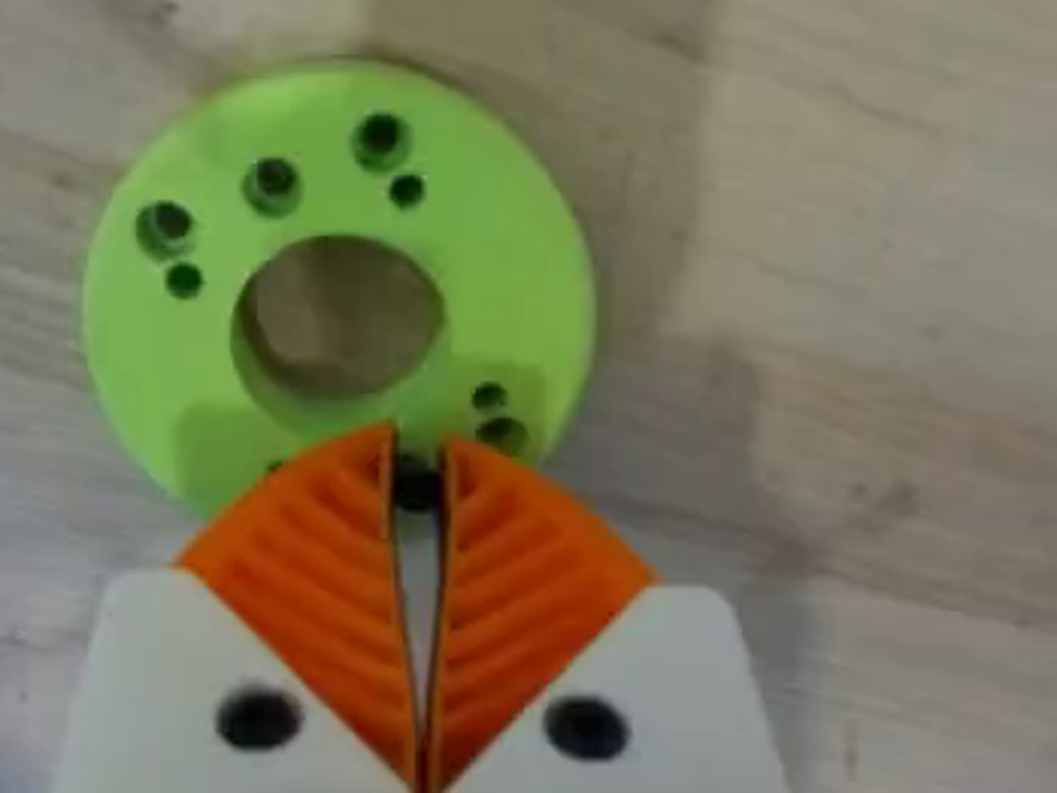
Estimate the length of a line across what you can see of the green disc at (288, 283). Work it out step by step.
Actual size ≈ 8.6 cm
Opposite edges: (87, 317), (580, 235)
Size in pixels = √((580 − 87)² + (317 − 235)²) = 500 px
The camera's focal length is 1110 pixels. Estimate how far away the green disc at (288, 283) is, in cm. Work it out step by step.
Depth = focal length × actual size / size in pixels = 1110 × 8.6 / 500 = 19.1 cm
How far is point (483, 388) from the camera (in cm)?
20.6
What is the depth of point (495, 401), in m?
0.205
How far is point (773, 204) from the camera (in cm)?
21.0
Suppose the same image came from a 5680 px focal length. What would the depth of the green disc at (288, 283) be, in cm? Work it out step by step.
Depth = focal length × actual size / size in pixels = 5680 × 8.6 / 500 = 97.7 cm
